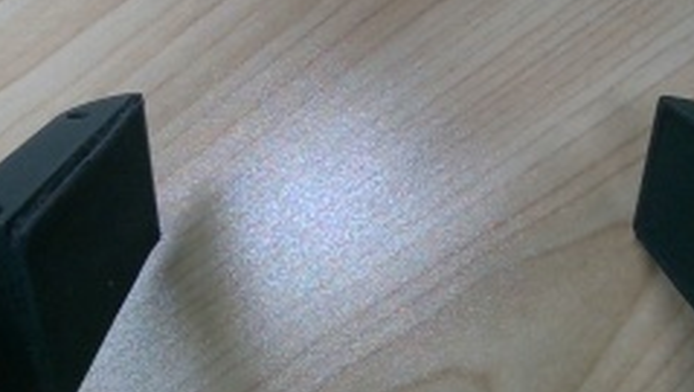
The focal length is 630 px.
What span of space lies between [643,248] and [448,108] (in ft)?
0.130

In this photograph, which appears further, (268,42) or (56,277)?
(268,42)

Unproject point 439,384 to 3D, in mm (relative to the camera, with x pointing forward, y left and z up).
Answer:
(97, -14, -28)

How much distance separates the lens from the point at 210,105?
0.381 feet

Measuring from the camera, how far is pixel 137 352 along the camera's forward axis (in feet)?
0.339

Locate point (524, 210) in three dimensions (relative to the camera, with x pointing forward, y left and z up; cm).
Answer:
(10.5, -3.0, -0.2)

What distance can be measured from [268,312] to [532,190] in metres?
0.048

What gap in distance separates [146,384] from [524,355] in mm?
59

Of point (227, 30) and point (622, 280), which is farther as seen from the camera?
point (227, 30)

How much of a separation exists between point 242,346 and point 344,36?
5.9 centimetres

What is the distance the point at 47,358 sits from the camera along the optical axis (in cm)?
6.7

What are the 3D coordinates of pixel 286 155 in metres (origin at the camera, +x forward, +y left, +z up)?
(0.112, 0.011, 0.007)

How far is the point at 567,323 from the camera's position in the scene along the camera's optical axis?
9.8cm

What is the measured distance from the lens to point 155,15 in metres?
0.124

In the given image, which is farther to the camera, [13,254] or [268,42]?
[268,42]

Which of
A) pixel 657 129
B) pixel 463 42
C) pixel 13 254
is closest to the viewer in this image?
pixel 13 254

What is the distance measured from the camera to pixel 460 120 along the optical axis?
0.111 meters

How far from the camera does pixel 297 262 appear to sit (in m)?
0.105

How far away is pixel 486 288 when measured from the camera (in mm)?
101

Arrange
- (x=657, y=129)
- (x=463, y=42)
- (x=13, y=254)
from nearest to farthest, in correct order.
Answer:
(x=13, y=254), (x=657, y=129), (x=463, y=42)

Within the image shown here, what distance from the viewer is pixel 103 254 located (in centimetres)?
7.8

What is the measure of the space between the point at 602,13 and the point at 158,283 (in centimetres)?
9.4
